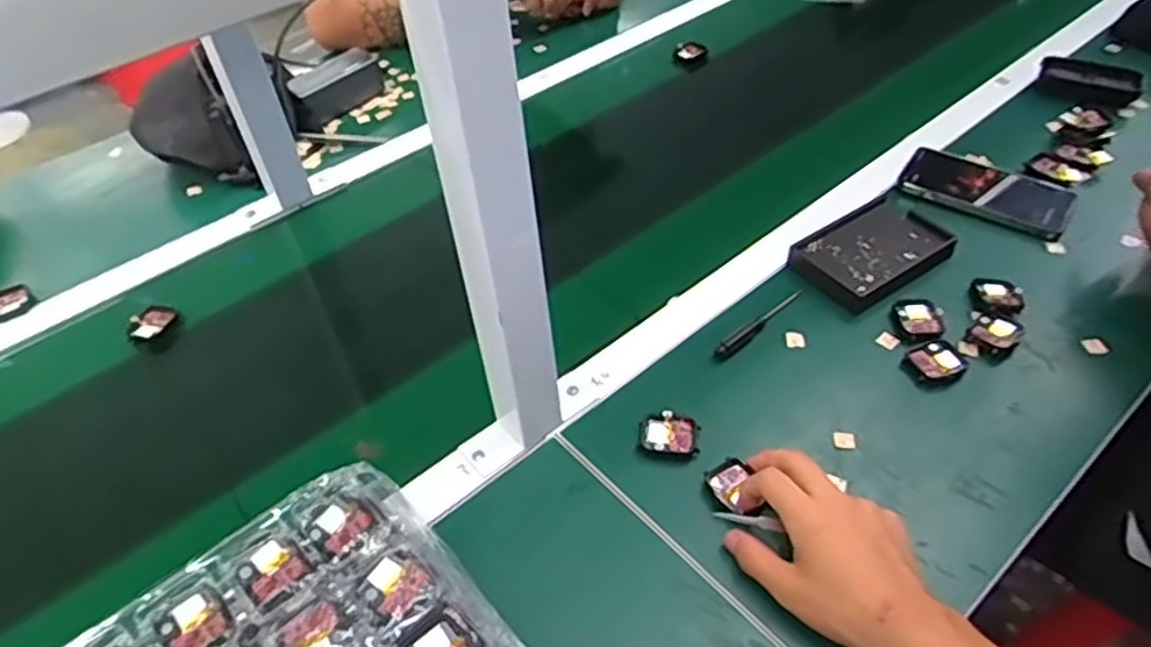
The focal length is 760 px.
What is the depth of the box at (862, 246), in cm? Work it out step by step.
Endpoints: (787, 264), (955, 239)
True size ≈ 16.7 cm
Apparent size = √((955 − 787)² + (264 − 239)²) = 170 px
Distance from the camera = focal length × true size ÷ apparent size = 760 × 16.7 ÷ 170 = 74.7 cm
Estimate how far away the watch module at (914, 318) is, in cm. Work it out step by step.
Endpoints: (891, 320), (943, 320)
True size ≈ 4.7 cm
Apparent size = 943 − 891 = 52 px
Distance from the camera = focal length × true size ÷ apparent size = 760 × 4.7 ÷ 52 = 68.7 cm
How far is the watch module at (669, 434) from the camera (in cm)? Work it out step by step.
Endpoints: (638, 434), (698, 434)
True size ≈ 4.8 cm
Apparent size = 698 − 638 = 60 px
Distance from the camera = focal length × true size ÷ apparent size = 760 × 4.8 ÷ 60 = 60.8 cm
